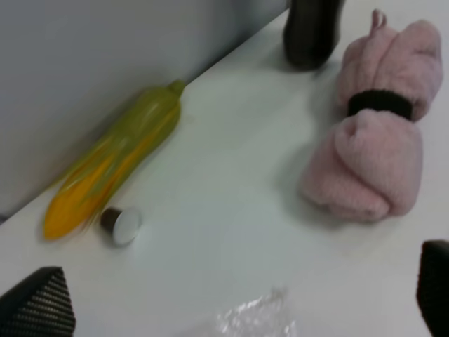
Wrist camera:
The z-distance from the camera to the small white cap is 412 mm.
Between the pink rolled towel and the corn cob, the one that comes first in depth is the pink rolled towel.
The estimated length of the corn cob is 229 mm.
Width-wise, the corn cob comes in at 46 mm.
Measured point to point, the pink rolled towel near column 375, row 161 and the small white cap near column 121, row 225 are 240 mm apart.
